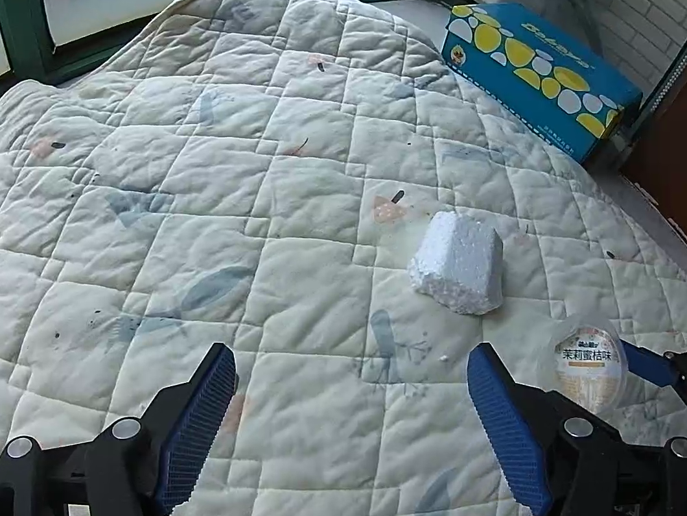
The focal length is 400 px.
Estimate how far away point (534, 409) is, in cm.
8.0
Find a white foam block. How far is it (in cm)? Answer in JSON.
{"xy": [455, 266], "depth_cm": 24.1}
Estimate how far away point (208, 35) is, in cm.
36.9
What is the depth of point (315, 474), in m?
0.187
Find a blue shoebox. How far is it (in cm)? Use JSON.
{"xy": [545, 76], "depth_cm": 34.9}
